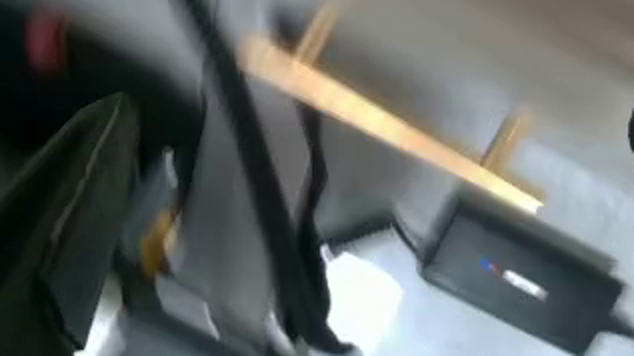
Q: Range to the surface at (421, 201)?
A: Roughly 779 millimetres.
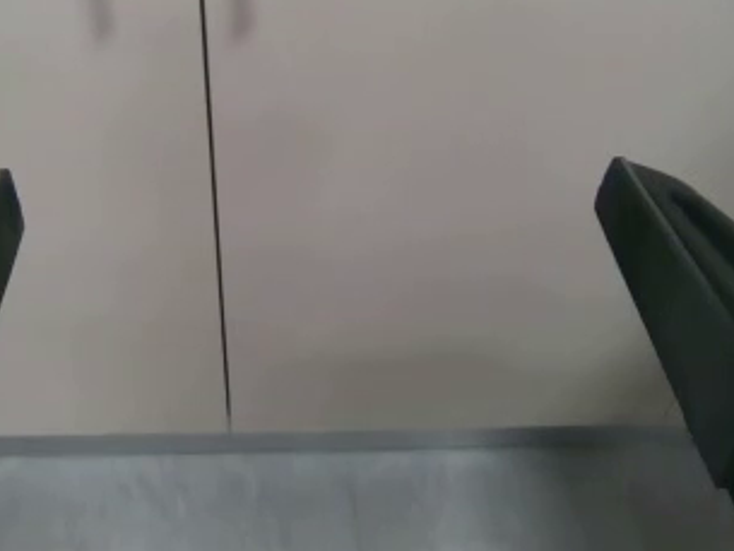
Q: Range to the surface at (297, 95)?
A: Roughly 480 millimetres.
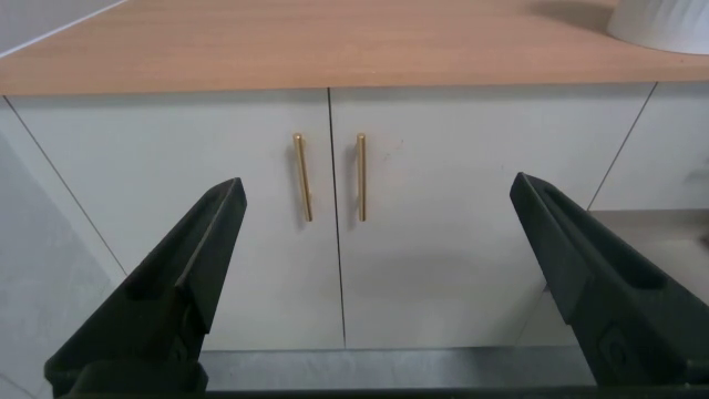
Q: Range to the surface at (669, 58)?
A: Roughly 440 millimetres.
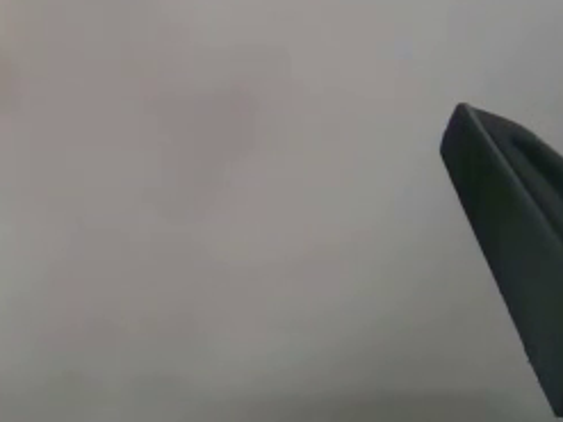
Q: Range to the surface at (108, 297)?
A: Roughly 347 millimetres.
